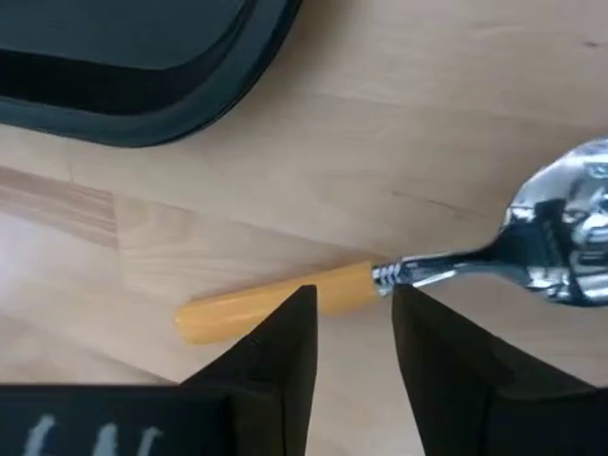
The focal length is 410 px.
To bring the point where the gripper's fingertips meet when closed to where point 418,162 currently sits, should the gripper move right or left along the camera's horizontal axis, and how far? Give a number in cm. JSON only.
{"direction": "right", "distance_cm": 1.9}

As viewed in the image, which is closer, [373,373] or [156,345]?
[373,373]

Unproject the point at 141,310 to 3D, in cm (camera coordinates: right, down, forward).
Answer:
(-7.5, 3.8, 18.9)

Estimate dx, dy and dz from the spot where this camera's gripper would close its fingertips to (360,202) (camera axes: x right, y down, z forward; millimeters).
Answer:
(4, -27, 19)

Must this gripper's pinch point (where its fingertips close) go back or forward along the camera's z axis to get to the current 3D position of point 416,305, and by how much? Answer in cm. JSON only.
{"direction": "back", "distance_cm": 2.1}

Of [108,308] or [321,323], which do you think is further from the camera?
[108,308]

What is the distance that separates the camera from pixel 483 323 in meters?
0.13

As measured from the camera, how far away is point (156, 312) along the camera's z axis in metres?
0.18

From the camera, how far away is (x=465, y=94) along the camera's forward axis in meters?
0.10

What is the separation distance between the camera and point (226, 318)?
159mm

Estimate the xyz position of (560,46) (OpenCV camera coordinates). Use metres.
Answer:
(0.060, -0.042, 0.093)

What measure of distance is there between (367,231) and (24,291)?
194 mm

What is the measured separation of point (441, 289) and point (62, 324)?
0.20 m

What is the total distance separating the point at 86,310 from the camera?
0.673 feet

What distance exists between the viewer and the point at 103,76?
13.7 centimetres

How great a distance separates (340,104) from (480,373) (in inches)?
3.26

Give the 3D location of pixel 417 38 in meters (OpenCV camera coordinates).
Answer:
(0.029, -0.049, 0.104)

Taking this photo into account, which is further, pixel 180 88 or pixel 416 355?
pixel 180 88

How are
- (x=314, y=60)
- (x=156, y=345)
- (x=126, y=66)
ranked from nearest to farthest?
(x=314, y=60)
(x=126, y=66)
(x=156, y=345)

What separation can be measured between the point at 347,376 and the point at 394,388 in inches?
0.72

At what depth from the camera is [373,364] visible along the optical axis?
151 millimetres

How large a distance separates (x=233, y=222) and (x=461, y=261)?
79 mm

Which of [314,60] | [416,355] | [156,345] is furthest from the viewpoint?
[156,345]

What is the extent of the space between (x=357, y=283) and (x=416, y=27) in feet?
0.24

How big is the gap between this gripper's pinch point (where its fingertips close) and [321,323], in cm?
4.8

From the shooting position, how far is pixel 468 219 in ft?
0.38

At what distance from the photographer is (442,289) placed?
0.13 metres
